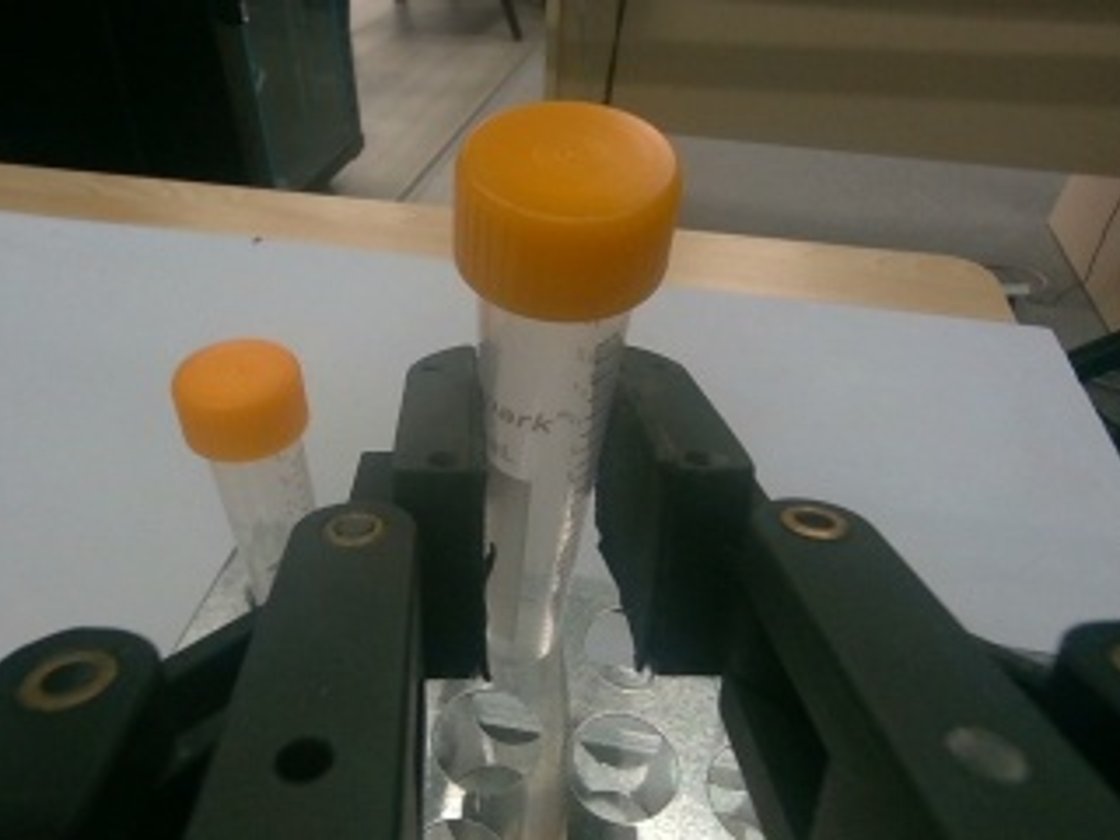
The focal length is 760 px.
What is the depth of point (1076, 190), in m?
1.773
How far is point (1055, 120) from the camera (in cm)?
125.2
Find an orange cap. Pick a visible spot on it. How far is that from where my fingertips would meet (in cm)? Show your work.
Where the fingertips would meet: pixel (545, 464), depth ~ 11.2 cm
Orange cap: pixel (565, 166), depth ~ 6.1 cm
Ahead = object depth - fingertip depth = 6.1 - 11.2 = -5.1 cm
Right of the fingertips ~ -0.2 cm
Down from the fingertips ~ -2.7 cm
Straight-line distance = sqrt(ahead**2 + right**2 + down**2) = sqrt((-5.1)**2 + (-0.2)**2 + (-2.7)**2) = 5.8 cm
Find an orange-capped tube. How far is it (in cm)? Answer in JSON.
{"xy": [236, 383], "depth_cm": 12.2}
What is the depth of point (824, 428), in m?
0.300
